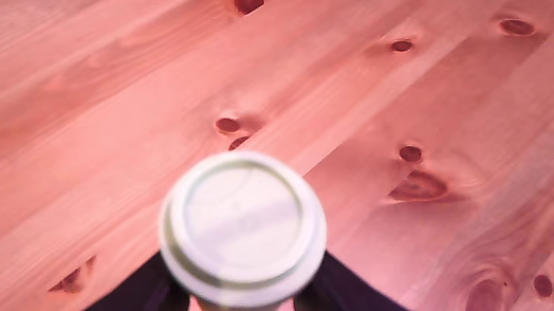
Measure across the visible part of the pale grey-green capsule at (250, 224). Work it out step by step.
Actual size ≈ 3.2 cm
Edges: (182, 286), (302, 178)
Size in the image = sqrt((302 - 182)^2 + (286 - 178)^2) = 161 px
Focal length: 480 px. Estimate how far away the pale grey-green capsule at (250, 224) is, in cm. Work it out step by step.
Distance = focal length * actual size / size in the image = 480 * 3.2 / 161 = 9.5 cm
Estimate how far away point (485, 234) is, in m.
0.305
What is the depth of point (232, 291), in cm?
8.7
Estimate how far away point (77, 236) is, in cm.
29.4
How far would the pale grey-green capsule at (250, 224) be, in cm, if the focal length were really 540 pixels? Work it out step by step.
Distance = focal length * actual size / size in the image = 540 * 3.2 / 161 = 10.7 cm
